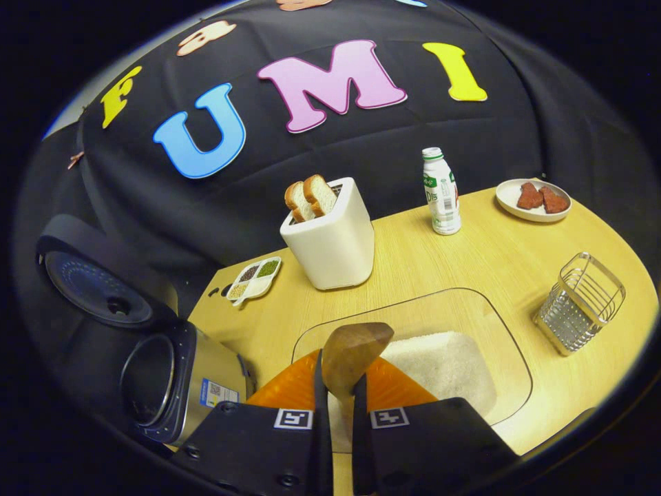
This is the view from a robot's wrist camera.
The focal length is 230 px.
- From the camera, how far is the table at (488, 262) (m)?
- 0.322 meters
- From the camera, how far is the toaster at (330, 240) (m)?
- 0.348 meters
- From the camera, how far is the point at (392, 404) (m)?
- 0.069 meters
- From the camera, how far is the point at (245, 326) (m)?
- 0.415 meters
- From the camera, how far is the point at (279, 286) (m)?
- 0.503 meters
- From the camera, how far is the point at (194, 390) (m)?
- 0.152 meters
